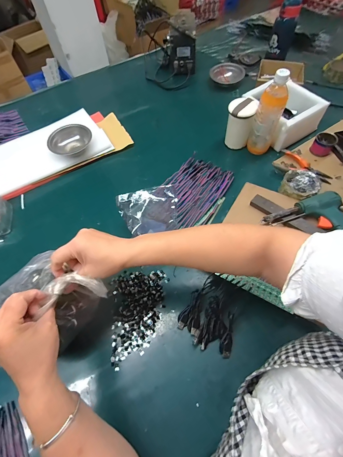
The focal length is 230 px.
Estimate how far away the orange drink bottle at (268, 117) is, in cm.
59.3
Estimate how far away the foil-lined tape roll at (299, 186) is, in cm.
55.5
